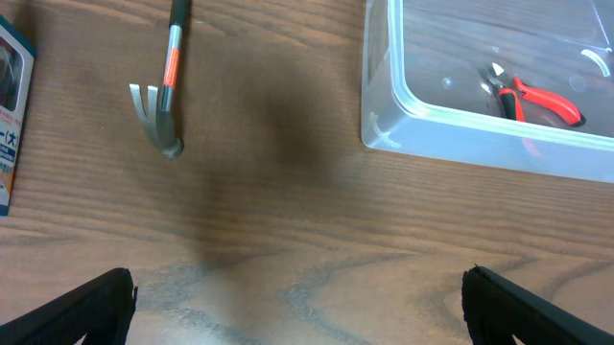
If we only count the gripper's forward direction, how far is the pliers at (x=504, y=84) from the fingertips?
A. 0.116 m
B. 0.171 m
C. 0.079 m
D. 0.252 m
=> D
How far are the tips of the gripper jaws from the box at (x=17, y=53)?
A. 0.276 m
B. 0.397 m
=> A
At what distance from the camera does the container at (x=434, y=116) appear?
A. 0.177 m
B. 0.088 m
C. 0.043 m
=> A
